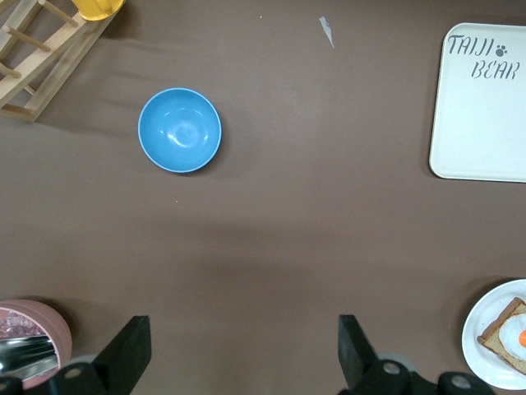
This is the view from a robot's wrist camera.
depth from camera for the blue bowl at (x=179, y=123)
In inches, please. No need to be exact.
22
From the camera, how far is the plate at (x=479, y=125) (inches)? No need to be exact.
22
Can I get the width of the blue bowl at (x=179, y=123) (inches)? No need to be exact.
5
